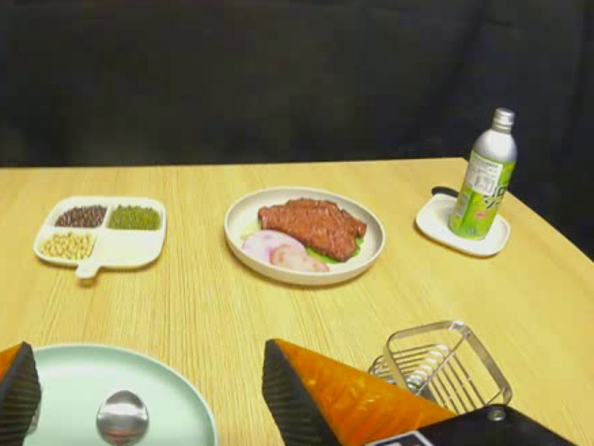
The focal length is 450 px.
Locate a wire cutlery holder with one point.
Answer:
(441, 366)

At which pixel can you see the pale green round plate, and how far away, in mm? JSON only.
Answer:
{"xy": [170, 443], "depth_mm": 285}

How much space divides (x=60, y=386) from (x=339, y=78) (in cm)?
71.3

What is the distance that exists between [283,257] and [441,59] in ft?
1.970

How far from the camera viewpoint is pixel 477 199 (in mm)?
554

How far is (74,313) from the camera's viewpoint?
0.391 metres

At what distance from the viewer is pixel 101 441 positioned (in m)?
0.272

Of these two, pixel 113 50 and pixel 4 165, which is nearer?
pixel 113 50

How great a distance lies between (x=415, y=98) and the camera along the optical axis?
2.783 ft

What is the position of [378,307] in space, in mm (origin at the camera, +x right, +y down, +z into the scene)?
(92, 104, 468)

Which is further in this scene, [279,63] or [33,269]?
[279,63]

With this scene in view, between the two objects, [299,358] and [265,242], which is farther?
[265,242]

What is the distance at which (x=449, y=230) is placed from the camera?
612mm

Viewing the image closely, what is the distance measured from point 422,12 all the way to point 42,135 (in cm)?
77.4

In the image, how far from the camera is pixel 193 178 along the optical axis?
2.262 ft

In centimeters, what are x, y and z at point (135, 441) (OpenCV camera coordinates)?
(-10.1, 18.9, 27.8)

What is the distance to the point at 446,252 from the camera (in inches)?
22.62

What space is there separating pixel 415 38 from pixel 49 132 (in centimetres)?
72.8

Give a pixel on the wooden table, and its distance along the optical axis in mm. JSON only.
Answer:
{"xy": [207, 299], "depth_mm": 447}

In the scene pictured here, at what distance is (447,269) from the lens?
1.771 ft
